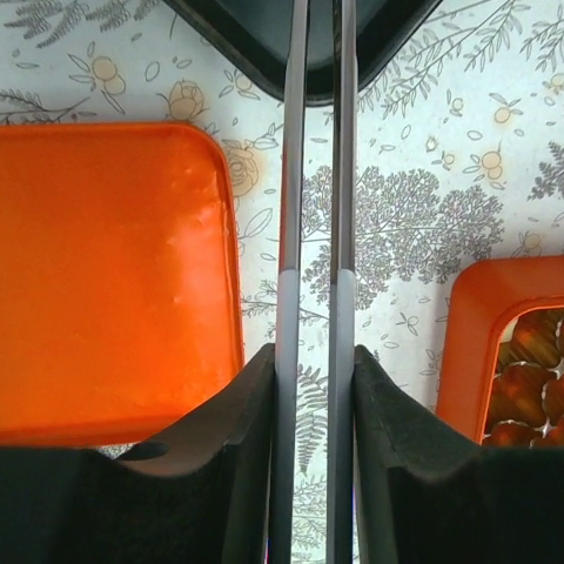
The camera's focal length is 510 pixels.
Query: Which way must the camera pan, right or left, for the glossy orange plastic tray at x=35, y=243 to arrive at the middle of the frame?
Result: left
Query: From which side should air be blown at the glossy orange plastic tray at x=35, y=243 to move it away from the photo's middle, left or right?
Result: right
